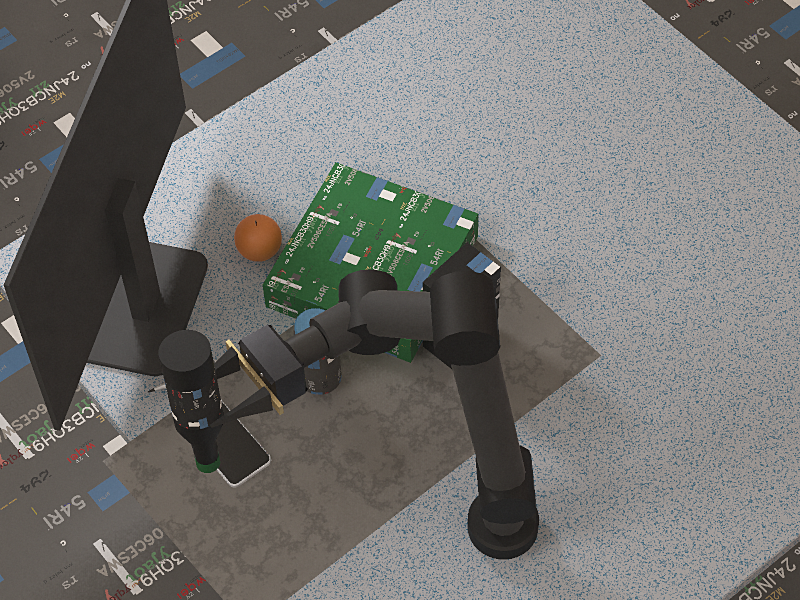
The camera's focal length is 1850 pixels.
Side to side, the width of the bottle near (193, 393) is about 6 cm.
Relative to the camera, the box near (365, 239) sits at a depth of 270 cm.
Of the monitor near (107, 223) and the bottle near (193, 393), the more distant from the viewpoint is the monitor.
